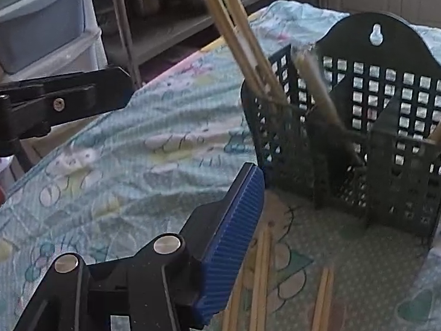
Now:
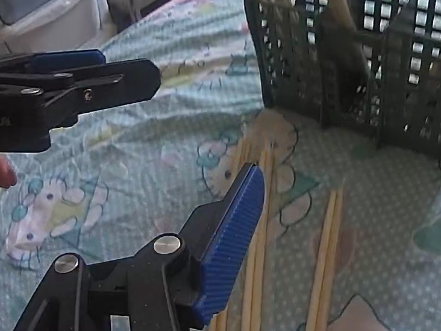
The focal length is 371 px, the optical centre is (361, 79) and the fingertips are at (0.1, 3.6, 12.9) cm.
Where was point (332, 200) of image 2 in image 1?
[324, 276]
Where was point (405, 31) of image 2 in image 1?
[389, 132]
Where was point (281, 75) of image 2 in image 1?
[276, 159]
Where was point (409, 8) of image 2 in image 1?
[395, 100]
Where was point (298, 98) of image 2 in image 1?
[292, 181]
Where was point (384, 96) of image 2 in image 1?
[371, 183]
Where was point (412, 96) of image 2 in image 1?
[395, 184]
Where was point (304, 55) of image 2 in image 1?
[297, 144]
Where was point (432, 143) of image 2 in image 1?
[416, 224]
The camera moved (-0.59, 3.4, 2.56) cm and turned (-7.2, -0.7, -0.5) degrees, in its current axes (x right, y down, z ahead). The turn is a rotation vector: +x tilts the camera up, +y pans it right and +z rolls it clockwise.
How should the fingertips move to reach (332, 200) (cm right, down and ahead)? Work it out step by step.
Match in image 1: (324, 276)
Lens distortion: too large to triangulate
Depth by eye ≈ 24.4 cm
Right of the camera ≈ -2.0 cm
Down from the camera ≈ 8.3 cm
Offset = (right, down, depth) - fingertips = (-2.0, 8.3, 24.4) - (0.1, 3.6, 12.9) = (-2.1, 4.7, 11.5) cm
Would closing now pinch that exact spot? no
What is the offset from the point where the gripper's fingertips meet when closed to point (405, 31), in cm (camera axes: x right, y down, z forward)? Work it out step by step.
Match in image 1: (389, 132)
Lens distortion: small
With the camera's turn undone = (389, 132) rotated by (7.2, 0.7, 0.5) degrees = (393, 85)
Disparity in y = 85 - 31 = 54 px
Pixels from centre = 85 - 79 = 6 px
Depth = (focal length × move down - pixels from centre × move ahead) / disparity = (371 × 3.4 - 6 × 2.56) / 54 = (1261.4 - 15.36) / 54 = 1246.04 / 54 = 23.1 cm
Right of the camera = (x - centre x) × depth / focal length = (405 - 361) × 23.1 / 371 = 2.7 cm
Down from the camera = (y - centre y) × depth / focal length = (31 - 79) × 23.1 / 371 = -3.0 cm
Offset = (right, down, depth) - fingertips = (2.7, -3.0, 23.1) - (0.1, 3.6, 12.9) = (2.6, -6.6, 10.2) cm
Would closing now pinch that exact spot? no
